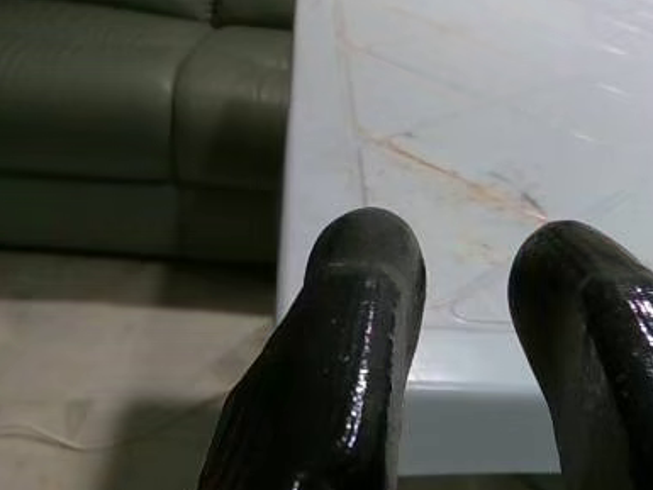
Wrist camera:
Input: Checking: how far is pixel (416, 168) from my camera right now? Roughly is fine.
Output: 345 mm
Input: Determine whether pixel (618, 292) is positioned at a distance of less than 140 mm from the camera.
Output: yes
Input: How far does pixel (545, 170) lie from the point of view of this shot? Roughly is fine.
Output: 362 mm
